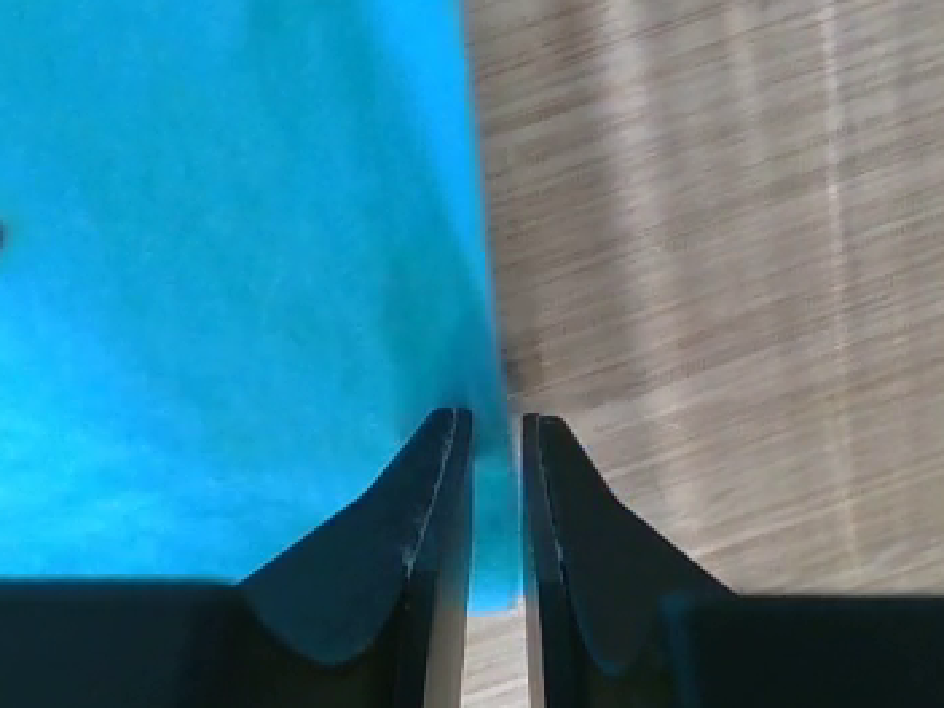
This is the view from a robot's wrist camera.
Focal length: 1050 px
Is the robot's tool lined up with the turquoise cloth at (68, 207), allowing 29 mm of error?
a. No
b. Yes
a

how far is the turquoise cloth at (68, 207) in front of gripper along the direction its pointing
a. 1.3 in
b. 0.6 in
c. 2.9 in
b

